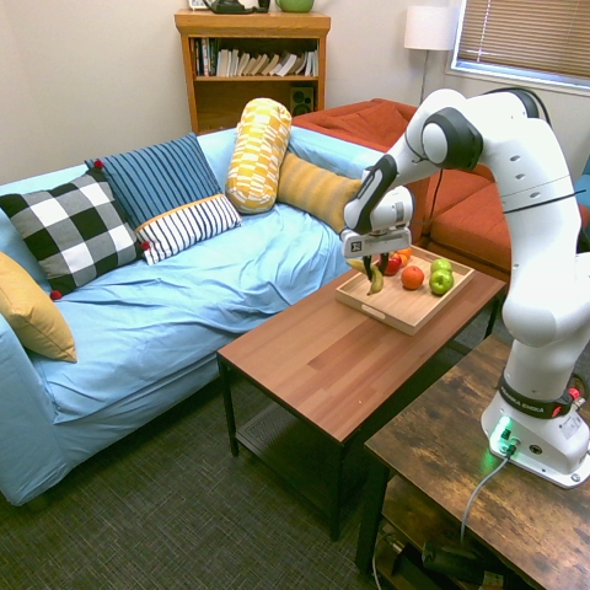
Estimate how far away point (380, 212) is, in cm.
117.4
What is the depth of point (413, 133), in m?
0.970
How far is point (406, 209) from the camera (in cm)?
120.0
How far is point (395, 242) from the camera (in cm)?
138.0
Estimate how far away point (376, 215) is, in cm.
116.6
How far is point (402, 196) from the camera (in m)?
1.196
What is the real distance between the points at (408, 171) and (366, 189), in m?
0.122
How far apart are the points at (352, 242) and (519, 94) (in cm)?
60.4
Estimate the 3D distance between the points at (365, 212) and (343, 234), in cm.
21.0
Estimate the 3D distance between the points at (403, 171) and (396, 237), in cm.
36.6
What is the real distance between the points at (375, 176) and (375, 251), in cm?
33.7
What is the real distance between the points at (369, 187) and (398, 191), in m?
0.129
